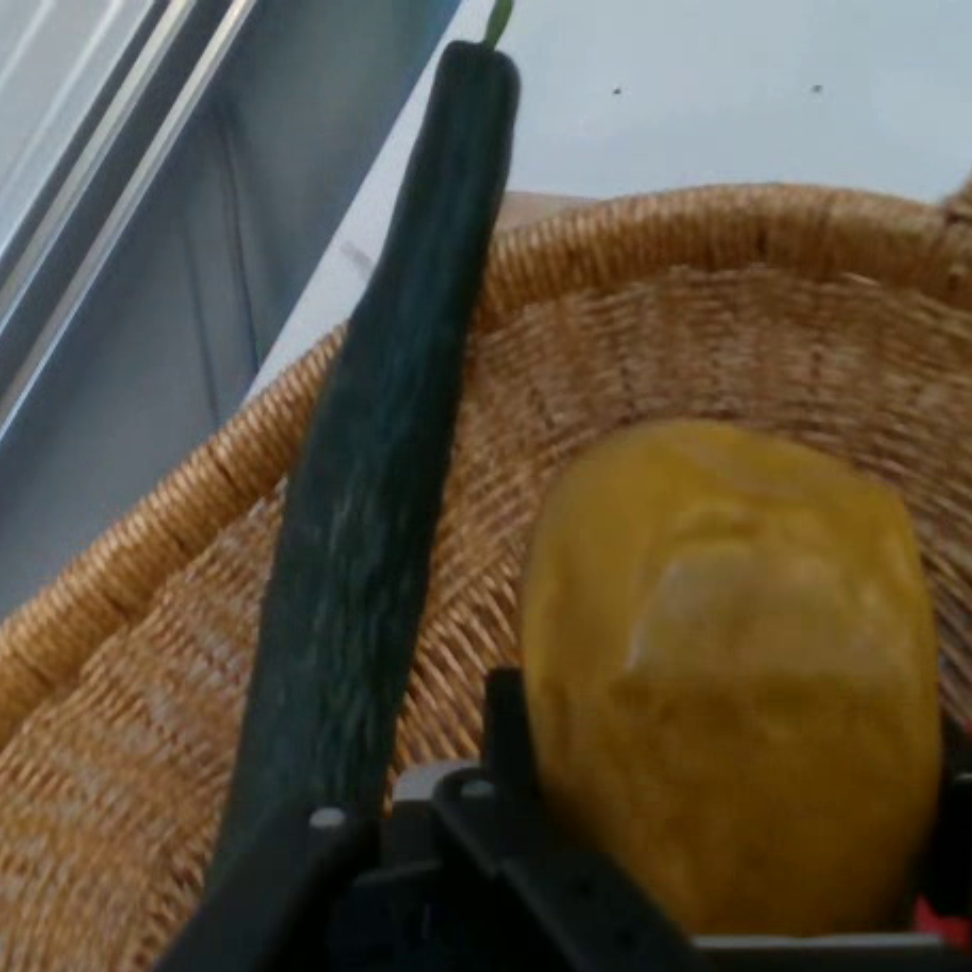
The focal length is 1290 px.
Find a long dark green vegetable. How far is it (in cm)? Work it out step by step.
Position in the image: (363, 501)
Endpoints: (300, 456), (442, 486)
Size in pixels = sqrt((442 - 300)**2 + (486 - 456)**2) = 145 px
Physical size ~ 3.1 cm
Depth = focal length * physical size / size in pixels = 1290 * 3.1 / 145 = 27.6 cm
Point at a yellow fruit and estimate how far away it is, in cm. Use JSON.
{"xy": [732, 655], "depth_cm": 13.4}
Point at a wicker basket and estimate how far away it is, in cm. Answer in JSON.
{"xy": [13, 864], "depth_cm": 33.2}
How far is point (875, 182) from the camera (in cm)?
35.8
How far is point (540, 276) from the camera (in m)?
0.295
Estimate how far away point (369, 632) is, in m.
0.275
